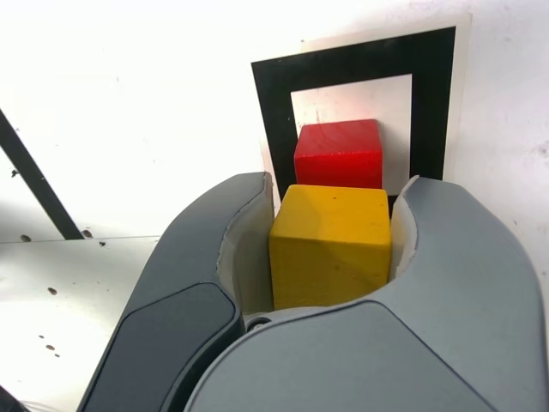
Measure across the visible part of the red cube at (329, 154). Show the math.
Physical size ≈ 3.9 cm
Edge pixels: (294, 154), (381, 154)
Apparent size = 381 - 294 = 87 px
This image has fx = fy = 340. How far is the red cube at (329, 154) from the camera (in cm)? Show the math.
Distance = focal length * physical size / apparent size = 340 * 3.9 / 87 = 15.2 cm
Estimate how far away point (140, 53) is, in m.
0.180
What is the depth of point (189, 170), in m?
0.218
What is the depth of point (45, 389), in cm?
46.7
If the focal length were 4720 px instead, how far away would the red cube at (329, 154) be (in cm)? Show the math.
Distance = focal length * physical size / apparent size = 4720 * 3.9 / 87 = 211.6 cm
